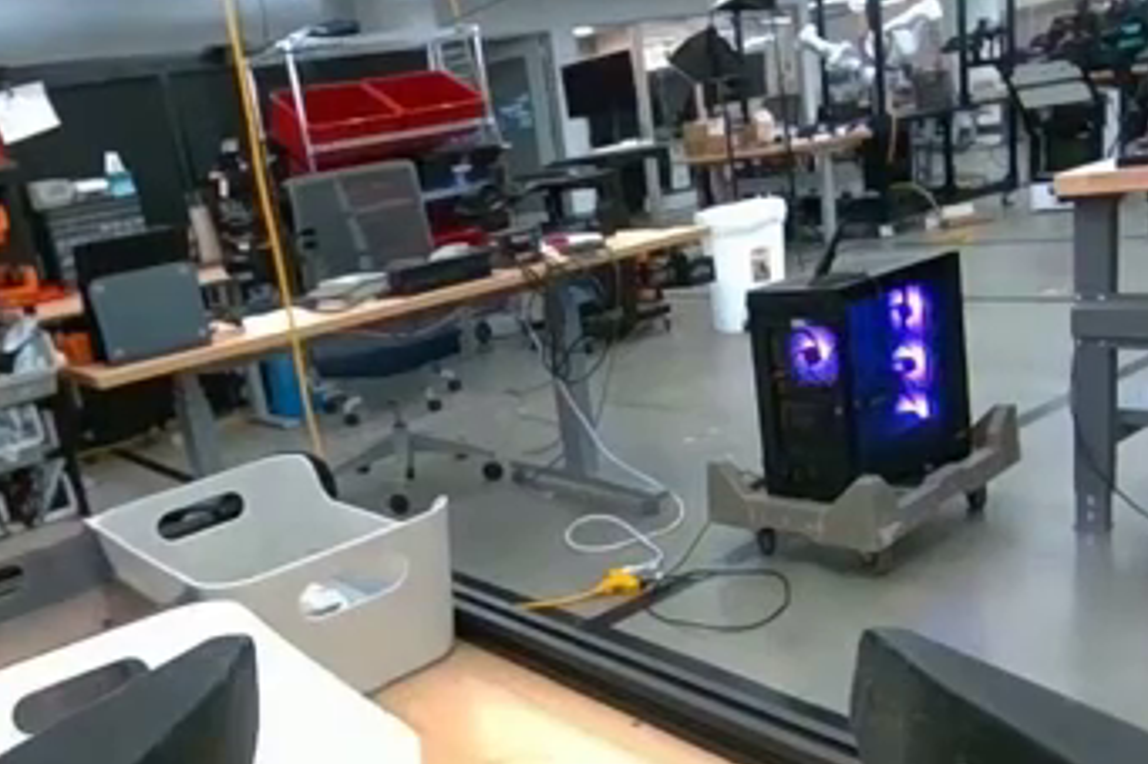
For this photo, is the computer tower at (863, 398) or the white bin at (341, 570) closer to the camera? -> white bin
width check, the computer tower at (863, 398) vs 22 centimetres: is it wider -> yes
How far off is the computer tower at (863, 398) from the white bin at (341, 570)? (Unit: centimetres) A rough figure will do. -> 223
